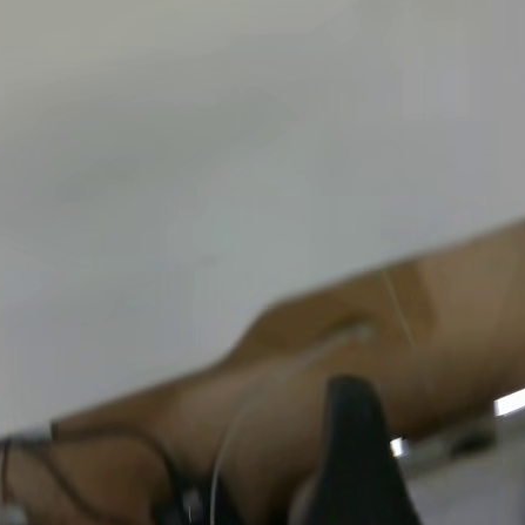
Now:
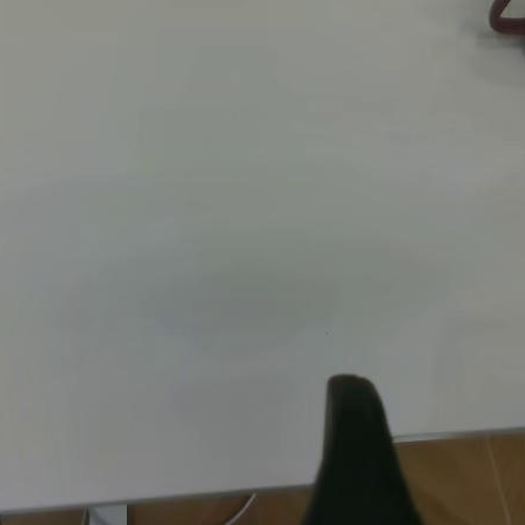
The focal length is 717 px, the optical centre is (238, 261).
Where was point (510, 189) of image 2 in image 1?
[359, 4]
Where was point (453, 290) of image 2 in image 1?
[317, 133]
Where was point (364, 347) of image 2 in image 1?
[236, 214]
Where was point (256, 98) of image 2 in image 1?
out of view
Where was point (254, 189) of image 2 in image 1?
[78, 54]
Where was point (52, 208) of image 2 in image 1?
out of view
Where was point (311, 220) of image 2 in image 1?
[152, 80]
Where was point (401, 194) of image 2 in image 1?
[245, 31]
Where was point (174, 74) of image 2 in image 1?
out of view
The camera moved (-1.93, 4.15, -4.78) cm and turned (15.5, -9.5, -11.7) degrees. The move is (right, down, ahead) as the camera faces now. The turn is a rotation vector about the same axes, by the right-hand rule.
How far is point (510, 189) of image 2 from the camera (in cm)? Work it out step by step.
Match in image 1: (359, 4)
Lens distortion: small
With the camera's turn undone = (359, 4) rotated by (-15.5, 9.5, 11.7) degrees = (506, 242)
Shift in y = 242 - 189 = 53 px
Pixels from centre = 242 - 261 = -19 px
Depth = (focal length × move down - pixels from centre × move ahead) / shift = (717 × 4.15 - (-19) × (-4.78)) / 53 = (2975.55 - 90.82) / 53 = 2884.73 / 53 = 54.4 cm
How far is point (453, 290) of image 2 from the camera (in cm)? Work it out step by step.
Match in image 1: (317, 133)
Lens distortion: small
With the camera's turn undone = (317, 133) rotated by (-15.5, 9.5, 11.7) degrees = (445, 358)
Shift in y = 358 - 290 = 68 px
Pixels from centre = 358 - 261 = 97 px
Depth = (focal length × move down - pixels from centre × move ahead) / shift = (717 × 4.15 - 97 × (-4.78)) / 68 = (2975.55 - (-463.66)) / 68 = 3439.21 / 68 = 50.6 cm
